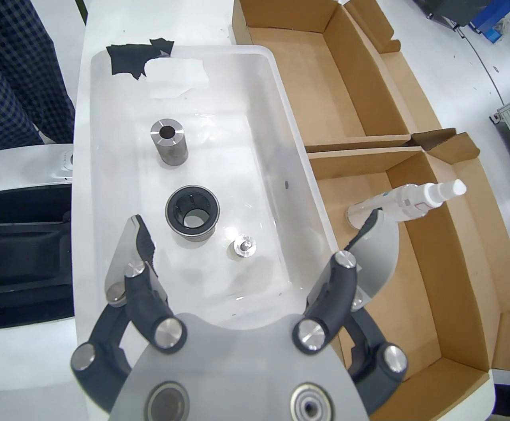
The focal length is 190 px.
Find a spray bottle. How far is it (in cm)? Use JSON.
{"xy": [414, 194], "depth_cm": 18.7}
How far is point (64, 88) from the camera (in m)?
0.590
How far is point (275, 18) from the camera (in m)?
0.345
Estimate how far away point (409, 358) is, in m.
0.243
